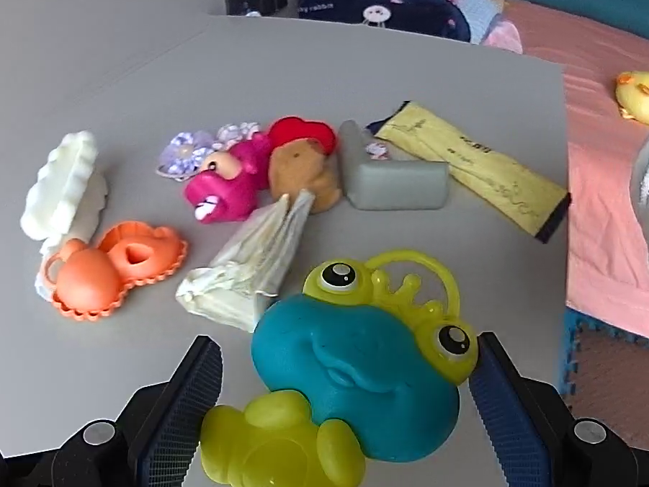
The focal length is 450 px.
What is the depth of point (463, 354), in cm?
10.3
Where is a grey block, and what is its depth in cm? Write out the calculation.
Position in the image: (396, 180)
Edge pixels: (337, 157), (443, 206)
Span in pixels = √((443 − 337)² + (206 − 157)²) = 117 px
True span ≈ 7.0 cm
Depth = focal length × true span / span in pixels = 450 × 7.0 / 117 = 26.9 cm
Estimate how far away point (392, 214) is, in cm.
26.7
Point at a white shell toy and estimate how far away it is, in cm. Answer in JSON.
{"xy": [65, 187], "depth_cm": 22.4}
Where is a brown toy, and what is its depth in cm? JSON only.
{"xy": [302, 173], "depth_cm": 24.0}
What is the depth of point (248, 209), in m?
0.254
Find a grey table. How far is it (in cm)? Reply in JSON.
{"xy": [141, 110], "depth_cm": 36.7}
